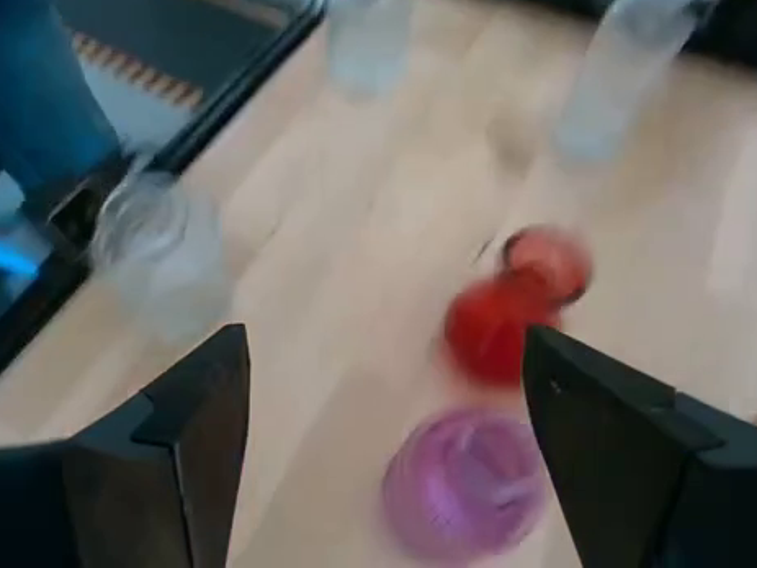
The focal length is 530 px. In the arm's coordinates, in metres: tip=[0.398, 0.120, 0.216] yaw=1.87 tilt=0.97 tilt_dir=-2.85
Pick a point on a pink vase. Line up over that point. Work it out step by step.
Pink vase: at (461, 477)
Spot straight below the gripper: (353, 535)
Error right in the image ≈ 0.038 m
Error up in the image ≈ 0.004 m
Image right, in the arm's axes = (cos(yaw), sin(yaw)) = (cos(1.87), sin(1.87)) = (-0.295, 0.956)
Image up, in the arm's axes = (-sin(yaw), cos(yaw)) = (-0.956, -0.295)
Move = error right × image right + error up × image up = 0.038 × (-0.295, 0.956) + 0.004 × (-0.956, -0.295) = (-0.015, 0.035) m
Goal = tip + move = (0.398, 0.120) + (-0.015, 0.035) = (0.383, 0.155) m
Length of the move = √((-0.015)² + 0.035²) = 0.038 m
Lined up already (within 0.02 m)? 0.038 ≥ 0.02, so no
